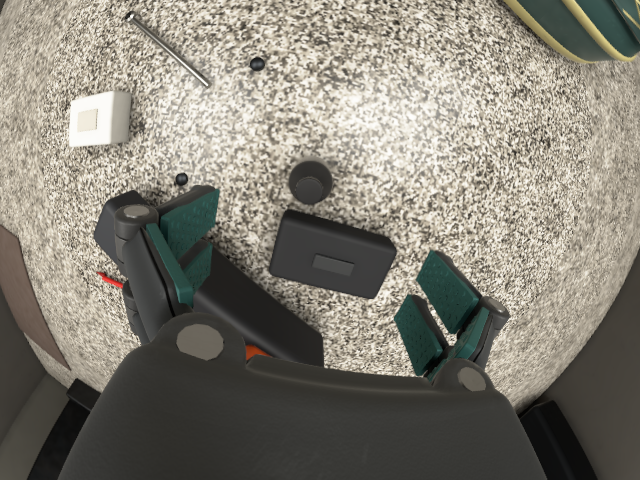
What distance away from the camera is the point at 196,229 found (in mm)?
96

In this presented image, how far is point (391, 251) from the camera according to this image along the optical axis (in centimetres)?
35.5

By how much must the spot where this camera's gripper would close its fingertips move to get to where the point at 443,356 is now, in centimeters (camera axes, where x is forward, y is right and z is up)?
(-3.4, 5.7, -4.1)

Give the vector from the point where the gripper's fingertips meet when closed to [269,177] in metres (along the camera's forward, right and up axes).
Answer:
(0.234, -0.075, 0.107)

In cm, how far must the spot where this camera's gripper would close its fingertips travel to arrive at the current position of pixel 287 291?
33.1

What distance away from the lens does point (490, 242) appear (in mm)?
412

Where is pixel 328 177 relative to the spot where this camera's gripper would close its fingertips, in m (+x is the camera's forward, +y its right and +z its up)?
(0.149, 0.011, 0.083)

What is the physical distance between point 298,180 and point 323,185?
0.092ft

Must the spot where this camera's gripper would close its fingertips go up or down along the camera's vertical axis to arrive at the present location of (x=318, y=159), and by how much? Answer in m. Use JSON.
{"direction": "up", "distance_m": 0.116}

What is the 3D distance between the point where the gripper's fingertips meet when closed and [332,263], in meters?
0.227

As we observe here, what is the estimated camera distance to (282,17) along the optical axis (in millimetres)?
262

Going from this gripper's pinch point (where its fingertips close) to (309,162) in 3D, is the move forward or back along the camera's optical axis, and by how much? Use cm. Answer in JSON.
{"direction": "forward", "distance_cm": 14.6}

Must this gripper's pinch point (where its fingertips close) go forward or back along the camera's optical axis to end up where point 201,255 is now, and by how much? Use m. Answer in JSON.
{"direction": "back", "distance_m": 0.018}

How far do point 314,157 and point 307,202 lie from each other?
0.105 meters

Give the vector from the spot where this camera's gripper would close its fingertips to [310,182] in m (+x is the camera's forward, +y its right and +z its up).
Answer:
(0.110, -0.008, 0.068)

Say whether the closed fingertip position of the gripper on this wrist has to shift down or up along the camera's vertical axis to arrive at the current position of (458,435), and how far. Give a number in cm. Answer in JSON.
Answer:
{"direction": "down", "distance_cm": 2.0}

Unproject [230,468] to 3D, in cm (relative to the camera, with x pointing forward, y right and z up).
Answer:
(1.8, -1.0, -2.5)

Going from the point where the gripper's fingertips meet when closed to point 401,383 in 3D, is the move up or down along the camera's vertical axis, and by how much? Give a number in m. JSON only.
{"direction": "down", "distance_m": 0.017}

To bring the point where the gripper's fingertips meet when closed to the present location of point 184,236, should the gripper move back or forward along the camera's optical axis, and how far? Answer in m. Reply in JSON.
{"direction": "back", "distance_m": 0.044}
